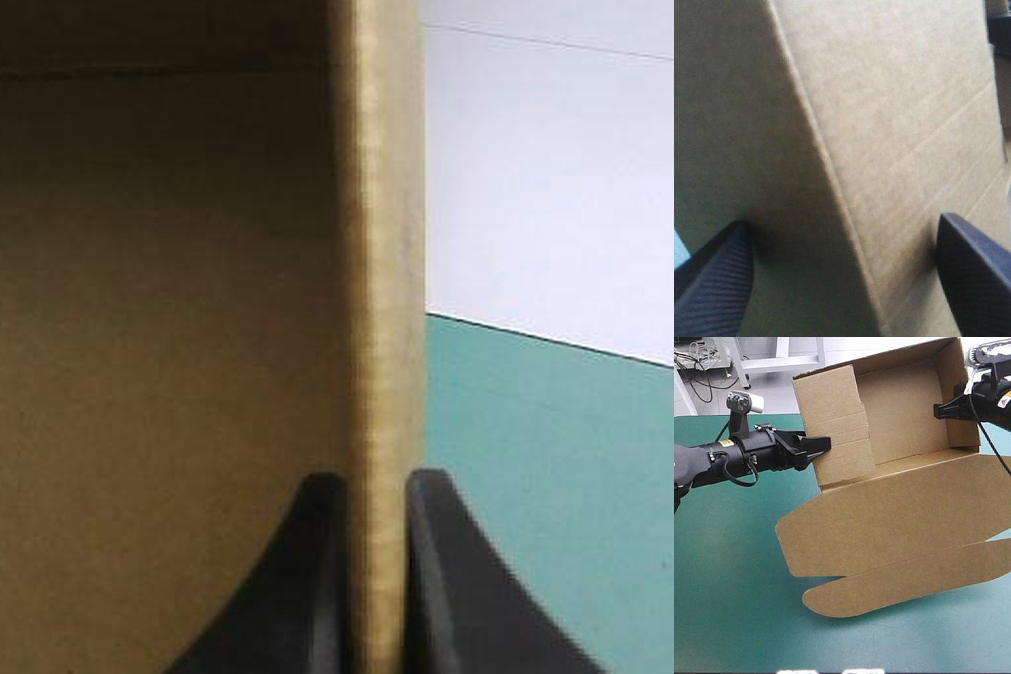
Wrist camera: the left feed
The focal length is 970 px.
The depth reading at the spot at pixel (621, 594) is 514 millimetres.
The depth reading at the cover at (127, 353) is 195 millimetres.
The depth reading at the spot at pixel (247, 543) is 190 millimetres.
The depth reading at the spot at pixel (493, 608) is 88 millimetres.
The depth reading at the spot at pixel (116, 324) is 195 millimetres.
